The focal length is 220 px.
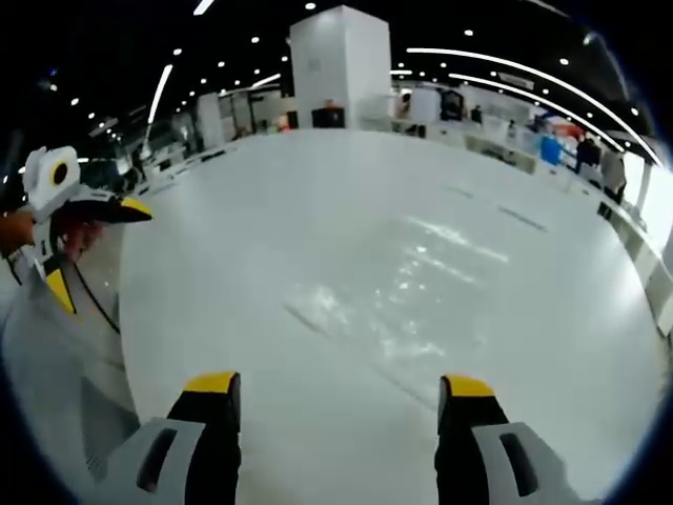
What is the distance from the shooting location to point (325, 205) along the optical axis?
0.360 m

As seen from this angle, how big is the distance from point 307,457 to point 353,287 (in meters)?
0.157

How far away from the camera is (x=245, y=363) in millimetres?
158

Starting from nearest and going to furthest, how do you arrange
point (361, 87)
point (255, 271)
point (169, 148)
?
1. point (255, 271)
2. point (361, 87)
3. point (169, 148)

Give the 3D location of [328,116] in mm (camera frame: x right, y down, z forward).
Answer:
(-104, -1813, 2221)

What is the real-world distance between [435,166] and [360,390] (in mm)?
623

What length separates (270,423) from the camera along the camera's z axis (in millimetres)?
122

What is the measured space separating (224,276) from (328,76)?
303.4cm

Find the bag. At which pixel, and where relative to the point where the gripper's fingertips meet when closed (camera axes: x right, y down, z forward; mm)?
(363, 316), offset (12, -13, 64)

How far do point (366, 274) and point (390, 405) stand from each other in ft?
0.442

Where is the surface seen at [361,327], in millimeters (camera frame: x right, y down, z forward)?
(20, 51, 183)

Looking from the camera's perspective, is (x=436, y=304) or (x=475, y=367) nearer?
(x=475, y=367)

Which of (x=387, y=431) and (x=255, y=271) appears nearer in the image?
(x=387, y=431)

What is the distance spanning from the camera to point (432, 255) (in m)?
0.250

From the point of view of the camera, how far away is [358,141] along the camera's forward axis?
844 millimetres

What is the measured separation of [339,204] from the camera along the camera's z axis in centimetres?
36.0

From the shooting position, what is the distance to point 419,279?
22.1 centimetres

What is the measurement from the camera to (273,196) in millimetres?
408
